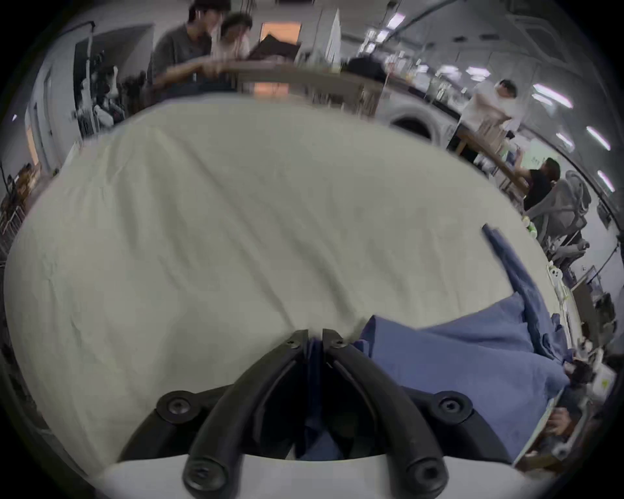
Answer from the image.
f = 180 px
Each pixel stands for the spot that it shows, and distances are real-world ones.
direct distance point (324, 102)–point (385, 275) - 161.1cm
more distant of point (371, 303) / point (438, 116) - Point (438, 116)
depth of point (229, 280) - 13.2cm
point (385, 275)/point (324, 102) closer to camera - Point (385, 275)
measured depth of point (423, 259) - 17.7cm
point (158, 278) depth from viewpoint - 12.0cm
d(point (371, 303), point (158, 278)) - 17.9cm
